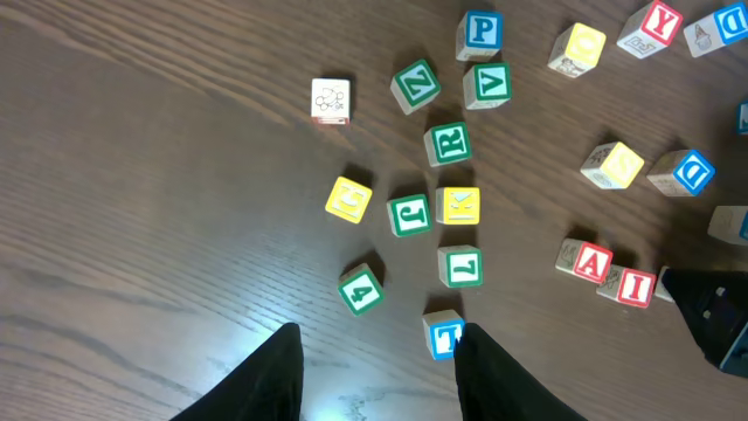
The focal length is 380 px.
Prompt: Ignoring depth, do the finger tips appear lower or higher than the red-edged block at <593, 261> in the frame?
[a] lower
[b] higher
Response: a

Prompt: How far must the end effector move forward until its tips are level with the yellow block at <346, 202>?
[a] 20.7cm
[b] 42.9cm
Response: a

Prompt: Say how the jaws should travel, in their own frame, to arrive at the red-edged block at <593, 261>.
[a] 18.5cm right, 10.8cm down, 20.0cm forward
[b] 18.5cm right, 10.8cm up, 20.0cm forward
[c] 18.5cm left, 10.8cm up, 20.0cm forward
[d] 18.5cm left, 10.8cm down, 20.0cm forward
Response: a

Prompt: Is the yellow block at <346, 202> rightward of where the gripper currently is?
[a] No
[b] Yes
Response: a

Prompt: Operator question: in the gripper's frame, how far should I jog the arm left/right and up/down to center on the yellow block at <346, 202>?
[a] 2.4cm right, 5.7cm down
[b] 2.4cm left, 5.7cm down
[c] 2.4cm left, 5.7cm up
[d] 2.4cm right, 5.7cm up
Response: b

